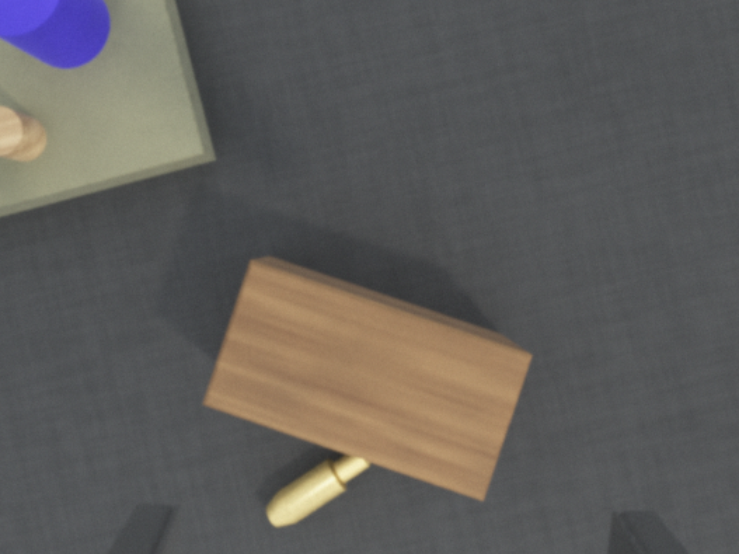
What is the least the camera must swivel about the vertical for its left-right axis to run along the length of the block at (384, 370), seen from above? 19°.
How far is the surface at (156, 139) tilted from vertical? 90°.
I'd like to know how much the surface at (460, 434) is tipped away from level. 0°.
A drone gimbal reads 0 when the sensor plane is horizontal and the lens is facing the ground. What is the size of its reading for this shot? 4°.
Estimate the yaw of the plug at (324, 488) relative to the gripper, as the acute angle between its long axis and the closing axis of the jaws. 34°.
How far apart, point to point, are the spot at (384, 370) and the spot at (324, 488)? 6.8 centimetres.
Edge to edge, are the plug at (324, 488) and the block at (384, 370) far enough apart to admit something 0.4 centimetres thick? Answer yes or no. Yes.
